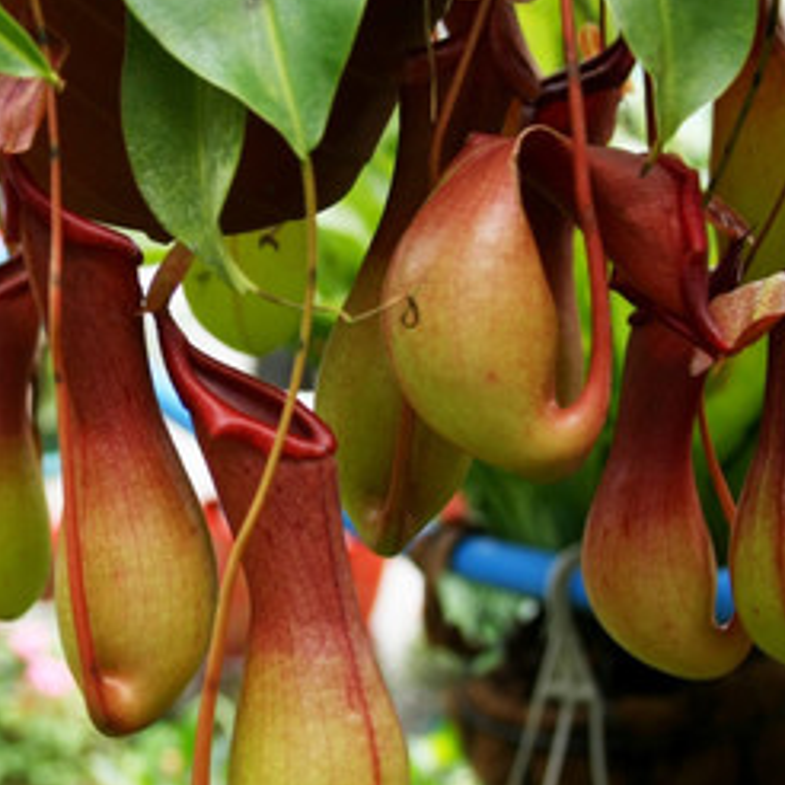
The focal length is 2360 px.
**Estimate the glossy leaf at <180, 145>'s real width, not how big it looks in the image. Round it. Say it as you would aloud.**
Four centimetres

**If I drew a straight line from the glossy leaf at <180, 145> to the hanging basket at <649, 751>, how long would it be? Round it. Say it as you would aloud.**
Seventy-seven centimetres

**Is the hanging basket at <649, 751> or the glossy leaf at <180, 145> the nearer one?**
The glossy leaf

